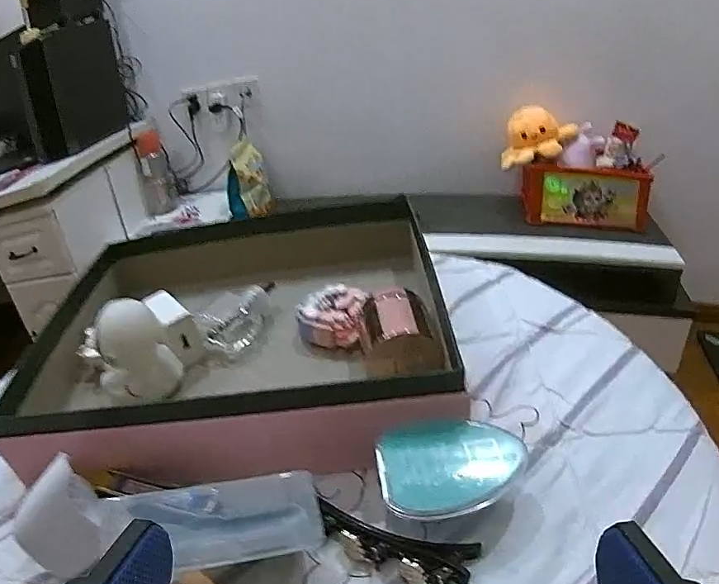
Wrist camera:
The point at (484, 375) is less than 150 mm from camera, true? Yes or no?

no

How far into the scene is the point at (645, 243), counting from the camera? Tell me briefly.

That's 1128 mm.

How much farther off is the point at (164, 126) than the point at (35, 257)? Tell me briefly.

Around 340 mm, I think.

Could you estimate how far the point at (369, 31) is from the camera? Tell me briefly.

1266 mm from the camera.

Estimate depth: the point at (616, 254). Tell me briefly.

The depth is 1085 mm.

